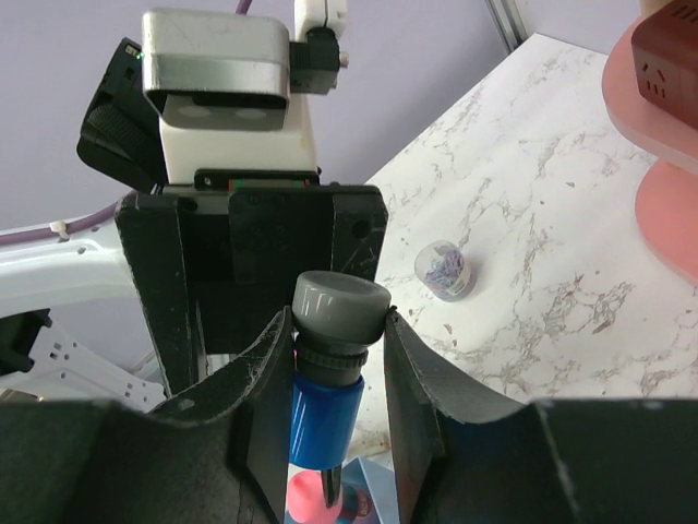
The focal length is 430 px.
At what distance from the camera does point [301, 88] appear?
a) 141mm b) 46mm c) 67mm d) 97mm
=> a) 141mm
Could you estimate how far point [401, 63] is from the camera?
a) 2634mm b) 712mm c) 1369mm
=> b) 712mm
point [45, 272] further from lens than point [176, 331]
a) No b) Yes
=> b) Yes
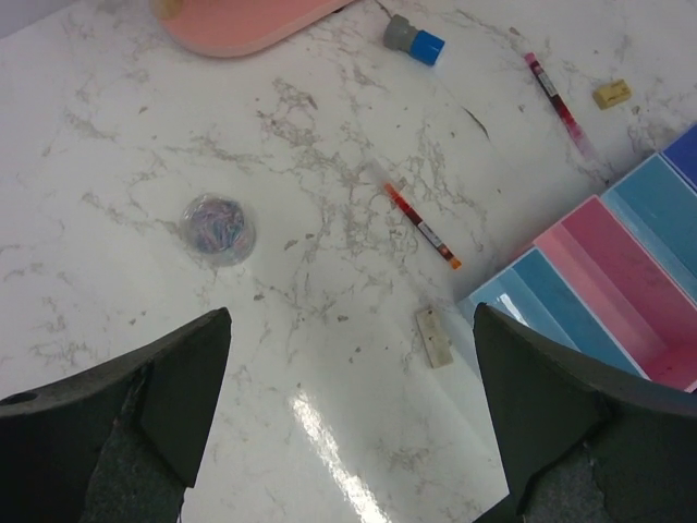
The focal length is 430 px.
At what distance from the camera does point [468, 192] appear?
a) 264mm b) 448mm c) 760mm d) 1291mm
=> b) 448mm
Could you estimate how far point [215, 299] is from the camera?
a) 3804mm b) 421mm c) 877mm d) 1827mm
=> b) 421mm
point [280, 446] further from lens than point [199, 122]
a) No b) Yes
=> a) No
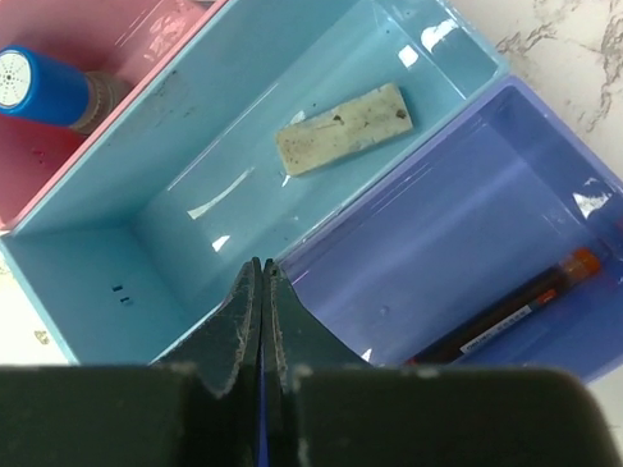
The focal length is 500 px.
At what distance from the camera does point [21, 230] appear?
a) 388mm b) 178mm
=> b) 178mm
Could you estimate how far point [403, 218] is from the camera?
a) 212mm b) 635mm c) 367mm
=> a) 212mm
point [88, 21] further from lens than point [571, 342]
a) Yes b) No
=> a) Yes
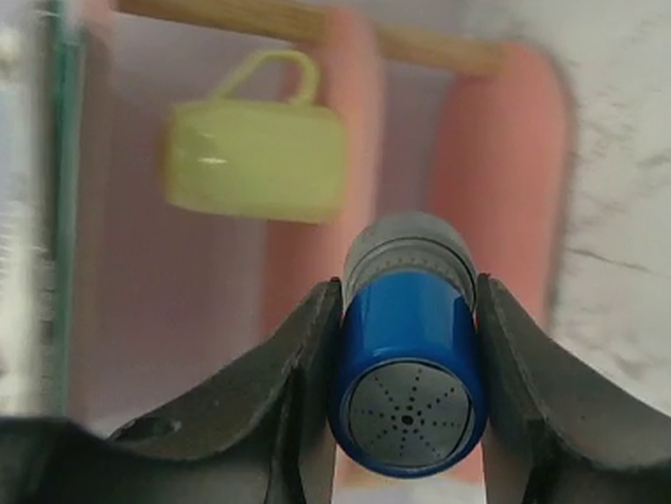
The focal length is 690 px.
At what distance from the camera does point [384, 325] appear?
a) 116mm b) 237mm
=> a) 116mm
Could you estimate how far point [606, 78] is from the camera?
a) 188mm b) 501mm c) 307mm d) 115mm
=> b) 501mm
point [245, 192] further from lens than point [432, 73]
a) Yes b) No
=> b) No
